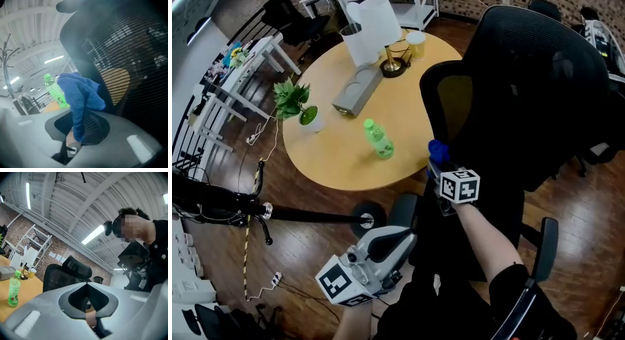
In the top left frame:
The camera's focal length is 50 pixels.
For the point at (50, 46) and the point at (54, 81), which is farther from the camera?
point at (50, 46)
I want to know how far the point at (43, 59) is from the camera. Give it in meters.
2.43
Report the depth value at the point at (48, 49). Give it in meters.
1.65
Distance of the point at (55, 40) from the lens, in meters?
1.72
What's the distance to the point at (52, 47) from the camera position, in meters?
1.72
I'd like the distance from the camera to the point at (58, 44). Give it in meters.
1.86
